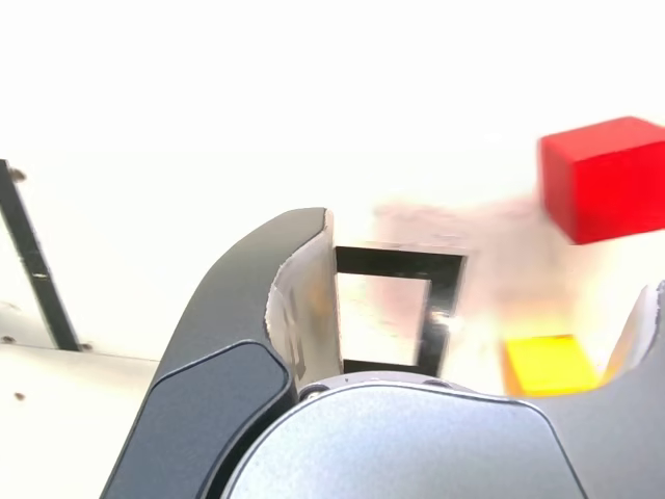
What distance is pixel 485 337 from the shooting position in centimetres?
25.8

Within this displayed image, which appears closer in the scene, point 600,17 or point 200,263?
point 600,17

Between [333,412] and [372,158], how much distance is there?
17.0 centimetres

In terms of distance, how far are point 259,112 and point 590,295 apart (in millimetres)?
213

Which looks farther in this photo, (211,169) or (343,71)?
(211,169)

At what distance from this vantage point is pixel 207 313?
0.08 m

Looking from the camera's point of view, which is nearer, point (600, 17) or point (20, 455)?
point (600, 17)

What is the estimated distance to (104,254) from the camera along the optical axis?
0.26 meters

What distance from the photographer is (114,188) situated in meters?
0.23

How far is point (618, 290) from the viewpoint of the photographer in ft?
0.76

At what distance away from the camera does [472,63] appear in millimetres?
184

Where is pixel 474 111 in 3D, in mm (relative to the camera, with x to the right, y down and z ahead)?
(70, -66, 194)

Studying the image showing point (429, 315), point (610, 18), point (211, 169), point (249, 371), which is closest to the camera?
point (249, 371)

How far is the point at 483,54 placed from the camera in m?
0.18

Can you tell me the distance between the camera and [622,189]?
0.17 meters

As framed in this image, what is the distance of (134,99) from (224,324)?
180 mm

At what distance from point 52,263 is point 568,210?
0.30 m

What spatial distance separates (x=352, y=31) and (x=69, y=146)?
16.8cm

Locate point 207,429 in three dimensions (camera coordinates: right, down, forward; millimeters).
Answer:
(-18, 27, 61)

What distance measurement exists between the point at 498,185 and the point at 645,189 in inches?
2.46

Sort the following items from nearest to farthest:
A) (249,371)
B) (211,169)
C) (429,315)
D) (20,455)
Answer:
(249,371) → (211,169) → (429,315) → (20,455)

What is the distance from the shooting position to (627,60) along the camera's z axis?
0.18 metres

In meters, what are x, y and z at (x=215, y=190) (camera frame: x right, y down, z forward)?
(-0.064, -0.033, 0.229)
